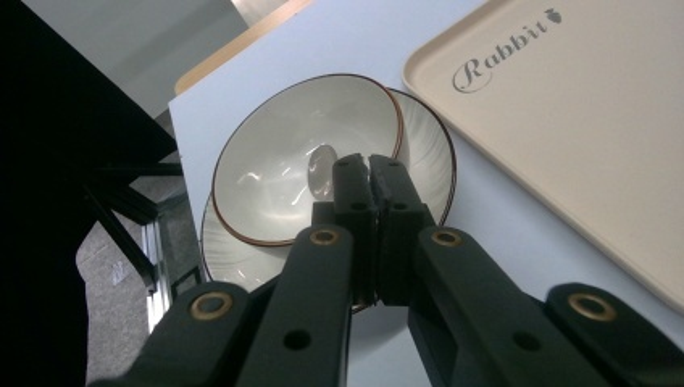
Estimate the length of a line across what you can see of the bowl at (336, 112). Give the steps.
Real span ≈ 11.6 cm
Edges: (220, 218), (383, 87)
Apparent span = √((383 - 220)² + (218 - 87)²) = 209 px
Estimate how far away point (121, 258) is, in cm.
137.3
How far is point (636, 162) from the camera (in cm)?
19.0
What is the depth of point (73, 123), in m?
1.123
